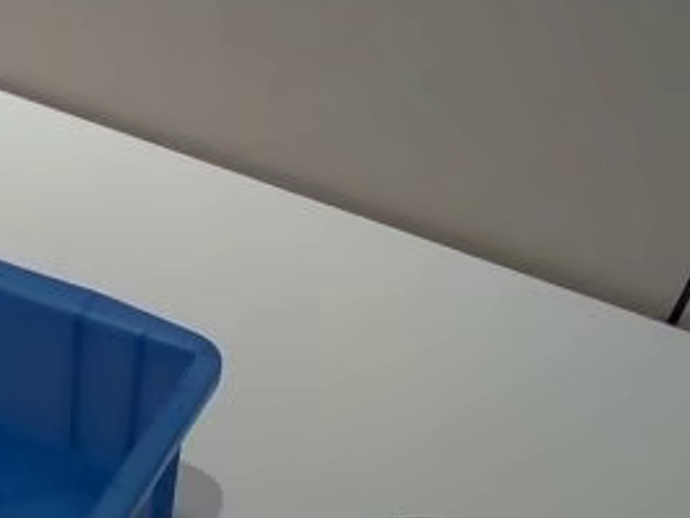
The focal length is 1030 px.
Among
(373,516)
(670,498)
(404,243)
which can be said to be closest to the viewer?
(373,516)

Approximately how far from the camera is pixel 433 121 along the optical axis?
1.697 feet

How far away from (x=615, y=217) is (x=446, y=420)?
0.142 metres

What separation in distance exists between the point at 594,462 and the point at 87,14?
13.44 inches

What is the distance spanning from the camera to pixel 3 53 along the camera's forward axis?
22.82 inches

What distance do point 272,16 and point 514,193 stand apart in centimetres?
14.7

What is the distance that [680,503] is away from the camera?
425 mm

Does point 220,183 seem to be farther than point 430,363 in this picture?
Yes

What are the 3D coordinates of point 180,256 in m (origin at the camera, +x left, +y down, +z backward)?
(0.079, -0.001, -0.490)

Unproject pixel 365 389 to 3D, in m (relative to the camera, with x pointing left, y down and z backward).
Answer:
(-0.008, 0.055, -0.440)

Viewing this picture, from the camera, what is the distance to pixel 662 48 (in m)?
0.467

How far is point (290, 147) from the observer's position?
55.1 cm

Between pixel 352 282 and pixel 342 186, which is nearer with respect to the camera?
pixel 352 282

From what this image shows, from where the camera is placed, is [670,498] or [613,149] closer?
[670,498]

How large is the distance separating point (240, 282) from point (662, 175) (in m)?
0.195

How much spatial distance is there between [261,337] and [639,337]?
0.589 ft

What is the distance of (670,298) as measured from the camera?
1.719 feet

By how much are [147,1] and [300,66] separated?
89 millimetres

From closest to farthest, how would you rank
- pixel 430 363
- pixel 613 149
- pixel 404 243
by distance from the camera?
pixel 430 363, pixel 613 149, pixel 404 243

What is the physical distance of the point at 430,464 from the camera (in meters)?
0.413

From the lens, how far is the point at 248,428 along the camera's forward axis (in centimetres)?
40.7

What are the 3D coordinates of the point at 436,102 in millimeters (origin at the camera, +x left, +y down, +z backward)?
(-42, -75, -512)

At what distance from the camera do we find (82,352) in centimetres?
34.5
